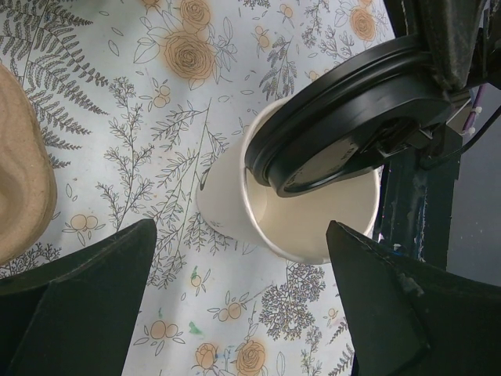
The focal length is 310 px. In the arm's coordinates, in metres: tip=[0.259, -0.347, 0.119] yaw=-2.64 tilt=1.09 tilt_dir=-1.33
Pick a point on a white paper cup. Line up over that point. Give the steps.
White paper cup: at (352, 207)
Spot straight below the gripper: (185, 231)
Gap right in the image ≈ 0.067 m
Gap up in the image ≈ 0.012 m
Image right, in the arm's axes = (cos(yaw), sin(yaw)) = (cos(-2.64), sin(-2.64)) = (-0.877, -0.481)
Image up, in the arm's axes = (-sin(yaw), cos(yaw)) = (0.481, -0.877)
Move = gap right · image right + gap up · image up = 0.067 · (-0.877, -0.481) + 0.012 · (0.481, -0.877) = (-0.053, -0.043) m
Goal = tip + move = (0.259, -0.347) + (-0.053, -0.043) = (0.206, -0.390) m
Distance to move = √((-0.053)² + (-0.043)²) = 0.068 m
Lined up already (within 0.02 m)? 0.068 ≥ 0.02, so no
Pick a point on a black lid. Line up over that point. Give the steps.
Black lid: at (374, 107)
Spot straight below the gripper: (185, 231)
Gap right in the image ≈ 0.012 m
Gap up in the image ≈ 0.036 m
Image right, in the arm's axes = (cos(yaw), sin(yaw)) = (cos(-2.64), sin(-2.64)) = (-0.877, -0.481)
Image up, in the arm's axes = (-sin(yaw), cos(yaw)) = (0.481, -0.877)
Move = gap right · image right + gap up · image up = 0.012 · (-0.877, -0.481) + 0.036 · (0.481, -0.877) = (0.007, -0.037) m
Goal = tip + move = (0.259, -0.347) + (0.007, -0.037) = (0.266, -0.384) m
Distance to move = √(0.007² + (-0.037)²) = 0.038 m
Lined up already (within 0.02 m)? 0.038 ≥ 0.02, so no
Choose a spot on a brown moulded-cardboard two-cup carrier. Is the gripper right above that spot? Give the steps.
Brown moulded-cardboard two-cup carrier: at (28, 191)
Spot straight below the gripper: (185, 231)
Gap right in the image ≈ -0.093 m
Gap up in the image ≈ 0.016 m
Image right, in the arm's axes = (cos(yaw), sin(yaw)) = (cos(-2.64), sin(-2.64)) = (-0.877, -0.481)
Image up, in the arm's axes = (-sin(yaw), cos(yaw)) = (0.481, -0.877)
Move = gap right · image right + gap up · image up = -0.093 · (-0.877, -0.481) + 0.016 · (0.481, -0.877) = (0.089, 0.031) m
Goal = tip + move = (0.259, -0.347) + (0.089, 0.031) = (0.348, -0.316) m
Distance to move = √(0.089² + 0.031²) = 0.094 m
Lined up (within 0.02 m)? 0.094 ≥ 0.02, so no
